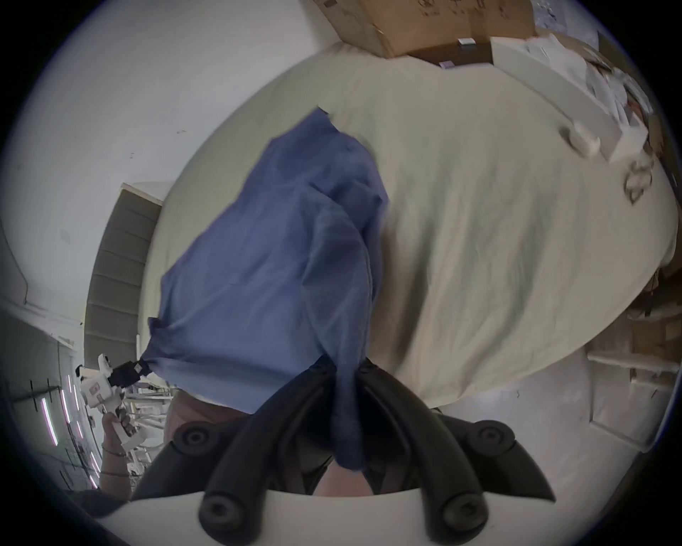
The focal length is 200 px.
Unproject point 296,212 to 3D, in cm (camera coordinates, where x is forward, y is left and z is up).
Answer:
(21.6, 5.0, 6.9)

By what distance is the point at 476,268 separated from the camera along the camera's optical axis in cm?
13.3

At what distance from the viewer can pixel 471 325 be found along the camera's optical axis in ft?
0.409

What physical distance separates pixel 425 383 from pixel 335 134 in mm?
307

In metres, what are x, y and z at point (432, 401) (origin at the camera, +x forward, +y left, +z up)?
(0.124, -0.070, -0.098)

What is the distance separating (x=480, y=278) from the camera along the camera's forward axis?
130 mm

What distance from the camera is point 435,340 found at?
0.134m

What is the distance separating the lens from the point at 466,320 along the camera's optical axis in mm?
127

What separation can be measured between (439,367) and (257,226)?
262 mm

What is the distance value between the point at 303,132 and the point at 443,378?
35.8cm

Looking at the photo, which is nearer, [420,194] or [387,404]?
[387,404]

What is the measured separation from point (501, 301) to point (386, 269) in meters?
0.097

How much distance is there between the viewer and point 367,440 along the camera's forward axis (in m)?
0.070

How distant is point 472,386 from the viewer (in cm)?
11.3

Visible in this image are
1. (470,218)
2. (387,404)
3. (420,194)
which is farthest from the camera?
(420,194)

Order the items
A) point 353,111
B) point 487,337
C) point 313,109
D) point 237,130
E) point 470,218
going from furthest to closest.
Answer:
point 237,130 > point 313,109 > point 353,111 > point 470,218 > point 487,337

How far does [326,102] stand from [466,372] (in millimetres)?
454

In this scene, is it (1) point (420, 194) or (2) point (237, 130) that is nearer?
(1) point (420, 194)

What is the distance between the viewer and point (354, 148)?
0.697 feet

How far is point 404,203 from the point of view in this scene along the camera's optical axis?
0.176m

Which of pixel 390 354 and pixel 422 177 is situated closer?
pixel 390 354

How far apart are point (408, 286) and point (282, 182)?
213 millimetres

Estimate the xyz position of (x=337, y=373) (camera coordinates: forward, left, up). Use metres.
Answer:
(0.090, 0.002, -0.049)
